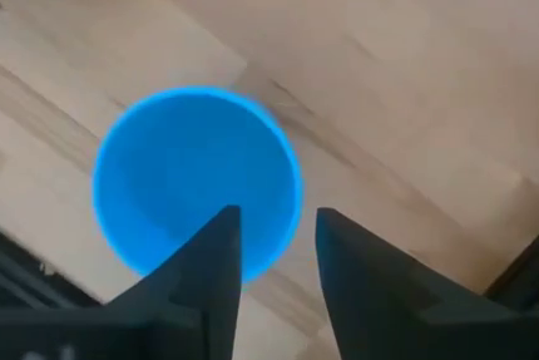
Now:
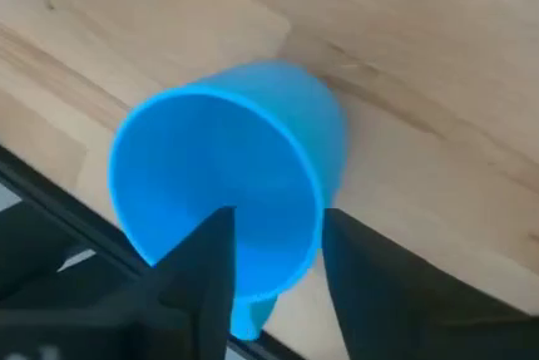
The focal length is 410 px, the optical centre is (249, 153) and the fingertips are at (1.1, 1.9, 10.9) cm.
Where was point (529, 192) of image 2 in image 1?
[413, 216]
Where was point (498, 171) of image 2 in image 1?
[395, 199]
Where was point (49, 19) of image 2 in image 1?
out of view
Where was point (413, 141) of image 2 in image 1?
[337, 172]
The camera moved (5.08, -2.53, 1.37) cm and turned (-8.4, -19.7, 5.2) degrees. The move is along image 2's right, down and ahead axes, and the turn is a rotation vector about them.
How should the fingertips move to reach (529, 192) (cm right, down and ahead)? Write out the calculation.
Match in image 1: (413, 216)
Lens distortion: small
With the camera's turn undone = (413, 216) rotated by (8.4, 19.7, -5.2) degrees = (612, 137)
Disparity in x = 612 − 529 = 83 px
Pixels from centre = 612 − 249 = 363 px
Depth = (focal length × move right − pixels from centre × move ahead) / disparity = (410 × 5.08 − 363 × 1.37) / 83 = (2082.8 − 497.31) / 83 = 1585.49 / 83 = 19.1 cm
Right of the camera = (x − centre x) × depth / focal length = (529 − 249) × 19.1 / 410 = 13.0 cm
Down from the camera = (y − centre y) × depth / focal length = (192 − 153) × 19.1 / 410 = 1.8 cm
Offset = (right, down, depth) − fingertips = (13.0, 1.8, 19.1) − (1.1, 1.9, 10.9) = (11.9, -0.1, 8.2) cm
Between the fingers? no
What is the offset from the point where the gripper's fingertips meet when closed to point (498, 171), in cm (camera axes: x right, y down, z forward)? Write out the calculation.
Match in image 1: (395, 199)
Lens distortion: small
With the camera's turn undone = (395, 199) rotated by (8.4, 19.7, -5.2) degrees = (585, 118)
Disparity in x = 585 − 498 = 87 px
Pixels from centre = 585 − 249 = 336 px
Depth = (focal length × move right − pixels from centre × move ahead) / disparity = (410 × 5.08 − 336 × 1.37) / 87 = (2082.8 − 460.32) / 87 = 1622.48 / 87 = 18.6 cm
Right of the camera = (x − centre x) × depth / focal length = (498 − 249) × 18.6 / 410 = 11.3 cm
Down from the camera = (y − centre y) × depth / focal length = (171 − 153) × 18.6 / 410 = 0.8 cm
Offset = (right, down, depth) − fingertips = (11.3, 0.8, 18.6) − (1.1, 1.9, 10.9) = (10.2, -1.1, 7.7) cm
Between the fingers? no
